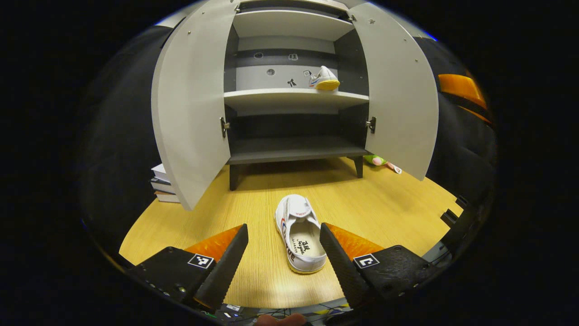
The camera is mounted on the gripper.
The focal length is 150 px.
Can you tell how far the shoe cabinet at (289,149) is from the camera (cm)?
Roughly 46.5 centimetres.
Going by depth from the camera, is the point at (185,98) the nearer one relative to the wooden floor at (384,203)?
Yes.
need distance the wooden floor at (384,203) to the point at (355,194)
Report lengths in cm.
Roughly 10.0 centimetres.
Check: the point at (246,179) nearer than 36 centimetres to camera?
No.
